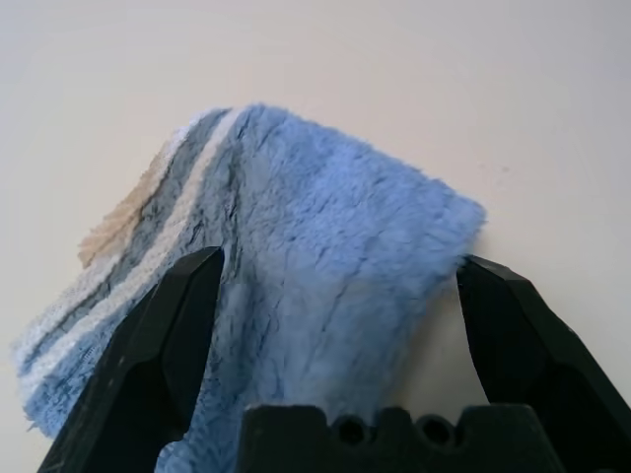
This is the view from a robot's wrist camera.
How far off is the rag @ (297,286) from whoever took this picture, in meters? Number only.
0.121

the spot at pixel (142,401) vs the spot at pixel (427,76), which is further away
spot at pixel (427,76)

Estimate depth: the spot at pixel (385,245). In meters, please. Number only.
0.120

